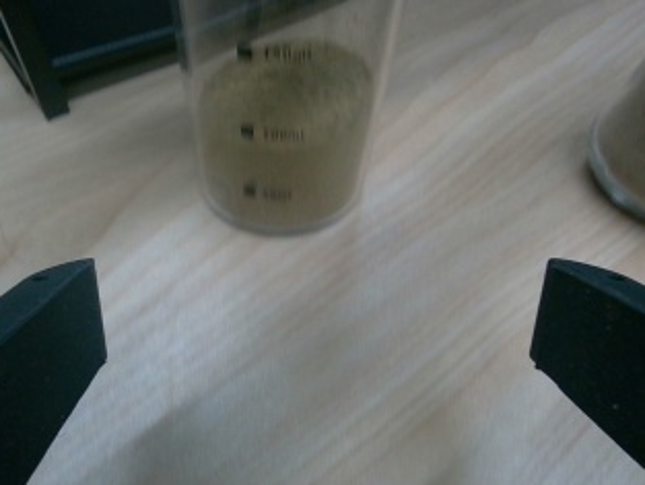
Comparing the spot at (x=594, y=172) and the measuring cup located at (x=285, y=108), the smaller distance from the camera belongs to the measuring cup located at (x=285, y=108).
The z-distance from the camera to the spot at (x=326, y=391) is 99 mm.
For the spot at (x=186, y=228) versus the spot at (x=627, y=21), the deeper object is the spot at (x=627, y=21).
